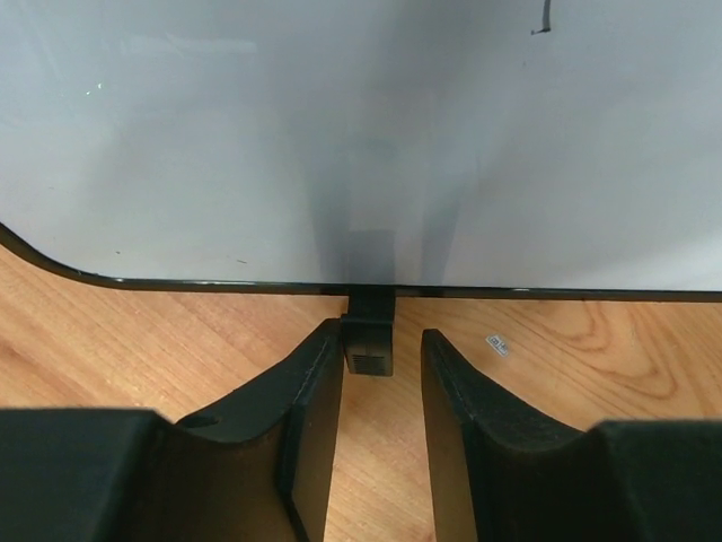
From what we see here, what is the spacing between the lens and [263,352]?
0.16 metres

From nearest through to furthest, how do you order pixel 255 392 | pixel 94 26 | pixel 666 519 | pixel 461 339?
pixel 666 519
pixel 94 26
pixel 255 392
pixel 461 339

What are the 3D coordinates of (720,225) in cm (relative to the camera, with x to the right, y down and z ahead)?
(7.2, -0.9, 9.3)

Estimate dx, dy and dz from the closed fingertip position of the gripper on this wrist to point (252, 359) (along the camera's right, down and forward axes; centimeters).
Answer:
(-4.1, 0.9, 1.1)

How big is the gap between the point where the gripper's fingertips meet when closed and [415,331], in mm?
14

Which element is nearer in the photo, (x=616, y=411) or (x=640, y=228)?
(x=640, y=228)

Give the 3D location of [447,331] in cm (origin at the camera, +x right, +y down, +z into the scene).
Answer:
(2.8, 2.0, 15.7)

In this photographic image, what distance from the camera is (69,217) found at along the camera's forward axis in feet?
0.34

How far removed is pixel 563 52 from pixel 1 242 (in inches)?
4.90

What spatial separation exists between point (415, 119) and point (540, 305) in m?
0.10

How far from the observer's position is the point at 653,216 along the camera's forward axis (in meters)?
0.09

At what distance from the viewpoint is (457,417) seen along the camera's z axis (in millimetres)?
78

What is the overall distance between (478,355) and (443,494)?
0.07m

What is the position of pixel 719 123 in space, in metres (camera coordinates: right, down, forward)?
(0.053, -0.022, 0.069)

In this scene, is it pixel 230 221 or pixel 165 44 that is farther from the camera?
pixel 230 221

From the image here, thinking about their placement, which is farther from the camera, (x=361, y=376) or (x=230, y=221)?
(x=361, y=376)

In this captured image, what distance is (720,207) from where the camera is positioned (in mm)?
88

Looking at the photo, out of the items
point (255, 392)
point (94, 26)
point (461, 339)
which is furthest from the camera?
point (461, 339)

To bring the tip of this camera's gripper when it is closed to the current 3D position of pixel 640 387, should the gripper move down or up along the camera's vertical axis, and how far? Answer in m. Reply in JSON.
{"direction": "down", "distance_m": 0.019}

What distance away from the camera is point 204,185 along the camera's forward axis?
0.300 ft

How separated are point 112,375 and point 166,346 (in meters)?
0.02

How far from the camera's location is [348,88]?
6.8 centimetres

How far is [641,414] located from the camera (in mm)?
159

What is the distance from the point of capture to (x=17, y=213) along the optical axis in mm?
105

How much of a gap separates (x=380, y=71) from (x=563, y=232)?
5.4 cm

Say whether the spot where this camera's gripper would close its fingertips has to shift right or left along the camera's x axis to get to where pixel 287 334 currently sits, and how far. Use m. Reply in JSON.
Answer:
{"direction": "left", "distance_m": 0.030}

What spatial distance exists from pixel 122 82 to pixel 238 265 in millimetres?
57
